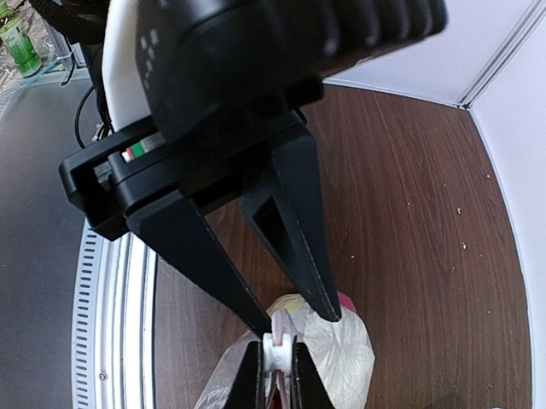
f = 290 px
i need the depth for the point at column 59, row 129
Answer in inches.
17.5 in
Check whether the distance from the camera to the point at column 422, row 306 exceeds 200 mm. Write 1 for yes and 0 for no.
1
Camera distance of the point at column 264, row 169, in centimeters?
10.8 cm
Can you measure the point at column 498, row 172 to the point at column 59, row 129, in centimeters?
97.4 cm
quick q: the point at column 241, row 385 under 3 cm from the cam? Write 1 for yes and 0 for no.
0
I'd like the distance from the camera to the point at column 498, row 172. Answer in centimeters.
55.9 cm
